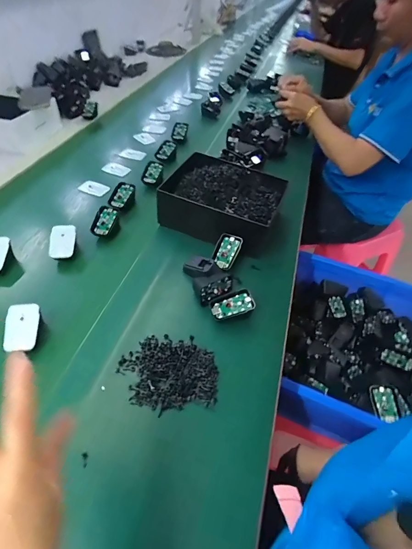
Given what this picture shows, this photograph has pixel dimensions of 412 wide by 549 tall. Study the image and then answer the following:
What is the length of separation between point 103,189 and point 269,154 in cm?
47.7

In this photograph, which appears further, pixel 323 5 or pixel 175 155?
pixel 323 5

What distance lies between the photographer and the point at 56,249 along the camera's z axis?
1.927 ft

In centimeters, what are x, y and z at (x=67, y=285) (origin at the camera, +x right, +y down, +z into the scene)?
(-25.8, 2.1, 59.5)

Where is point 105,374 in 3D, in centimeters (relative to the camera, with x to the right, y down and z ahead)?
(-14.5, 14.4, 46.1)

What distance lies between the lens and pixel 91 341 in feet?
1.68

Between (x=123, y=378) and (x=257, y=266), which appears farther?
(x=257, y=266)

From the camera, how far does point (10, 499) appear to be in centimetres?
18.9

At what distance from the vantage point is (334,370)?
0.70 meters

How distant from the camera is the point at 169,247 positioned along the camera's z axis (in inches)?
26.12

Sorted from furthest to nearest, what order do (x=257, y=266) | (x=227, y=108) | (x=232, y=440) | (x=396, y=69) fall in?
(x=227, y=108), (x=396, y=69), (x=257, y=266), (x=232, y=440)

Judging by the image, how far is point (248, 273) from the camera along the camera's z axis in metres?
0.62

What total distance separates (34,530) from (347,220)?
108.7 cm

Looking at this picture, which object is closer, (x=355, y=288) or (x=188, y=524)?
(x=188, y=524)

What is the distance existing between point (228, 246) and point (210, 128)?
697mm

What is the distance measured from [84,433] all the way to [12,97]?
990mm

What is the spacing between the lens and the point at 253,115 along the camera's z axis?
1.09 meters

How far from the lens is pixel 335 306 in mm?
824

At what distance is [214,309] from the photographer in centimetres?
52.9

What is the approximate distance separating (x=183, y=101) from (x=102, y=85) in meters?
0.34

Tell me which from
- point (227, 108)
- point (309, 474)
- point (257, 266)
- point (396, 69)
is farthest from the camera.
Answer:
point (227, 108)

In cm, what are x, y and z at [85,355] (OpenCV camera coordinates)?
(-18.5, 12.4, 49.2)

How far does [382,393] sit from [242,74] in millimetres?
1379
